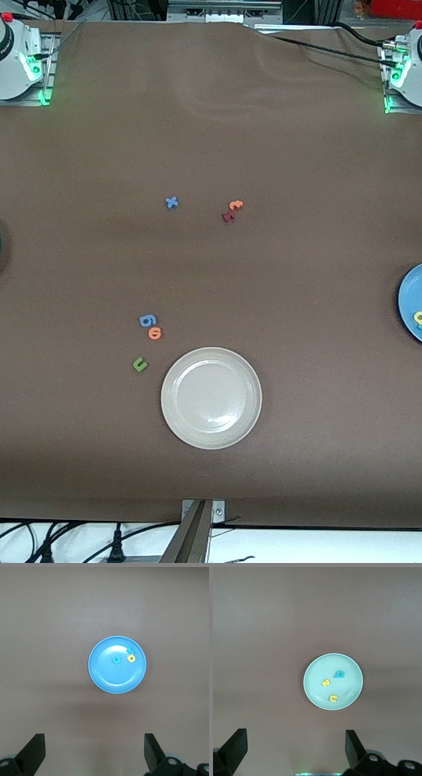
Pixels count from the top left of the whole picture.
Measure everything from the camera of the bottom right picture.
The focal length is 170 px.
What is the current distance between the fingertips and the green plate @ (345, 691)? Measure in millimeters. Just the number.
447
